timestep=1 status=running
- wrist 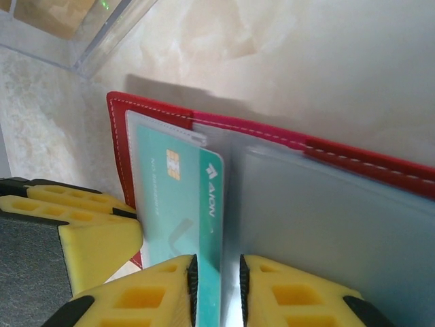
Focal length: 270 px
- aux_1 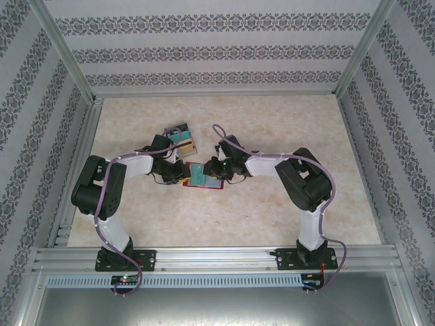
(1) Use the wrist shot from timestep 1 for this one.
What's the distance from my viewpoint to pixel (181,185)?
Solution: 4.1 inches
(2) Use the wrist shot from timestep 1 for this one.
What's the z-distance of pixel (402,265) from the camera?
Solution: 2.6 inches
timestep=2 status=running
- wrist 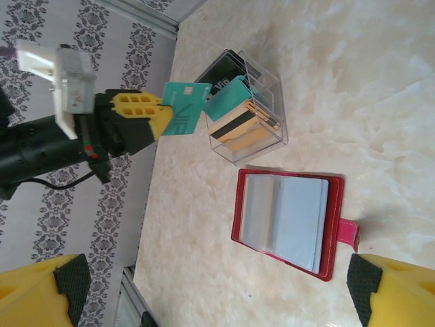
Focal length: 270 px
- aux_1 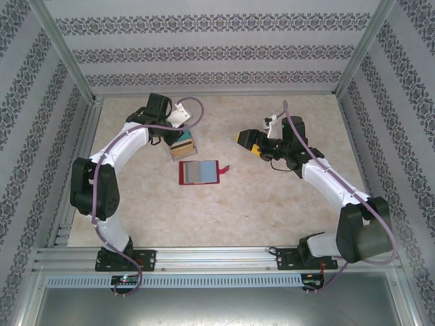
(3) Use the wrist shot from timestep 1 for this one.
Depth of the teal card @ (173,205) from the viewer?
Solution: 4.4 inches
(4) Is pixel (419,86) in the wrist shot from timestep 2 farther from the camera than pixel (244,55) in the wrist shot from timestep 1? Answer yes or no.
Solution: yes
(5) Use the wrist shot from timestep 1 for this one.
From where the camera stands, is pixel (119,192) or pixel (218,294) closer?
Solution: pixel (218,294)
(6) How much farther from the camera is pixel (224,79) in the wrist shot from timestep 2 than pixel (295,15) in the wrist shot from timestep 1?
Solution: 11.7 inches
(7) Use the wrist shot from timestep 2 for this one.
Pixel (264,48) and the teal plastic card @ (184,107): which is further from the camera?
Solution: pixel (264,48)
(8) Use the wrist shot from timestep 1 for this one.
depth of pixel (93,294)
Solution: 2.6 inches
